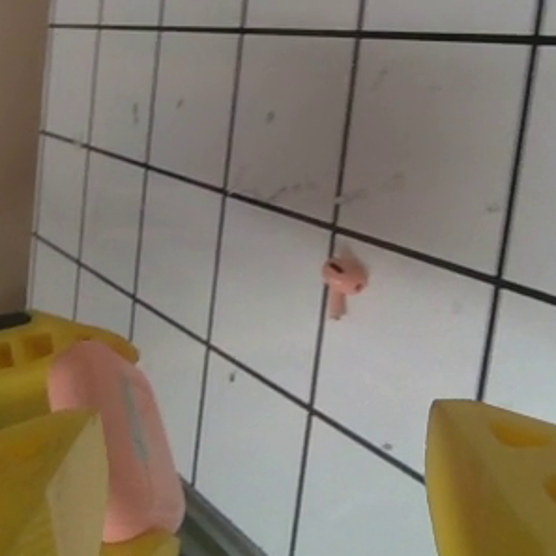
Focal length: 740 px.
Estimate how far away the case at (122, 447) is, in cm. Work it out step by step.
True span ≈ 6.0 cm
Endpoints: (77, 341), (157, 530)
Span in pixels = √((157 - 77)² + (530 - 341)²) = 205 px
Depth = focal length × true span / span in pixels = 740 × 6.0 / 205 = 21.7 cm
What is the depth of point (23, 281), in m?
0.792
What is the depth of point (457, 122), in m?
0.325
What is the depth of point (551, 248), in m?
0.289
